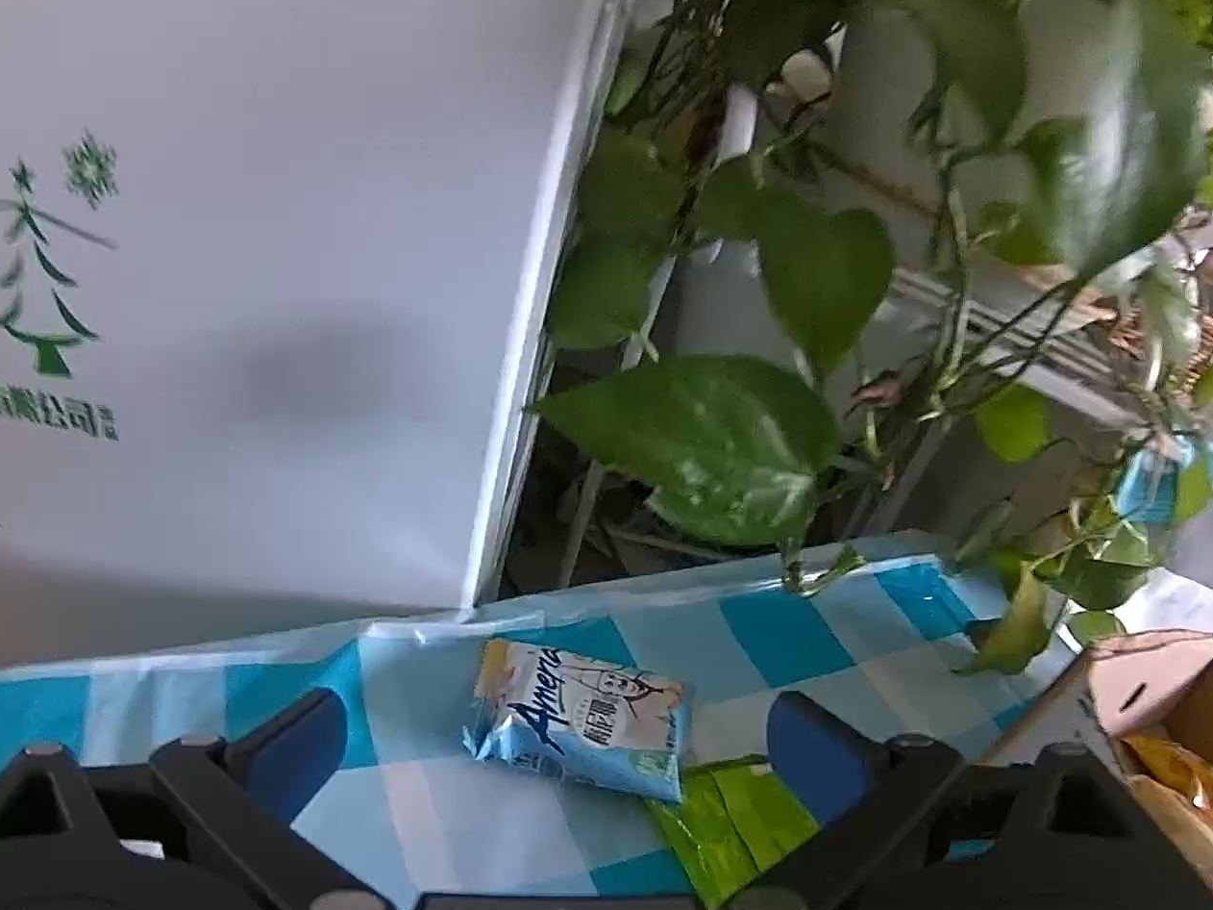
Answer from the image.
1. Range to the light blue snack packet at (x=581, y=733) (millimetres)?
232 millimetres
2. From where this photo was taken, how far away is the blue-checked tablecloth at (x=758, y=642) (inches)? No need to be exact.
13 inches
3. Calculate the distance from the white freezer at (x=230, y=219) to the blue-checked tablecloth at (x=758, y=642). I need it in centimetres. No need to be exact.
27 centimetres
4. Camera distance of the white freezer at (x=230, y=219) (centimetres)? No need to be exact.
19 centimetres
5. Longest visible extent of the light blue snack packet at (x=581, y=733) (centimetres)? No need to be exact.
8 centimetres
